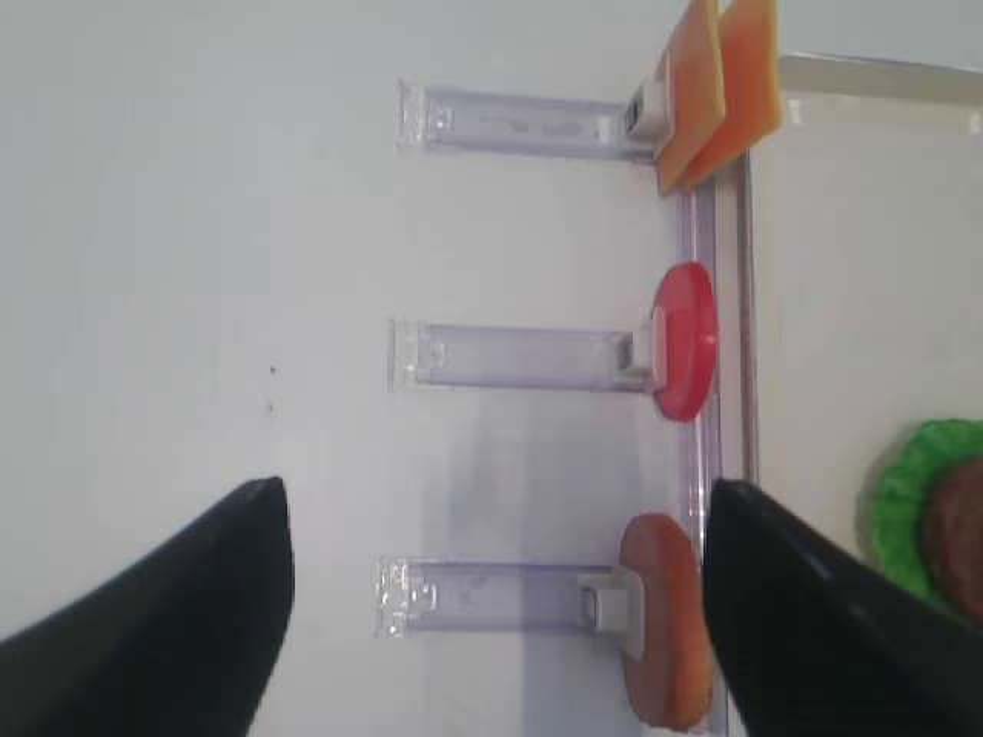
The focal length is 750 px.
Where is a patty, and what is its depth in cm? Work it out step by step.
Location: (954, 507)
Endpoints: (952, 470), (952, 602)
Size in the image = 602 - 470 = 132 px
Physical size ≈ 6.8 cm
Distance = focal length × physical size / size in the image = 750 × 6.8 / 132 = 38.6 cm
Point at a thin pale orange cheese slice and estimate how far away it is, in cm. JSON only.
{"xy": [748, 23], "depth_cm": 38.2}
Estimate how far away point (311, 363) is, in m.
0.415
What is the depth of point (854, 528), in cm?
42.8
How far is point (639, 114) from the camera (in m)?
0.418
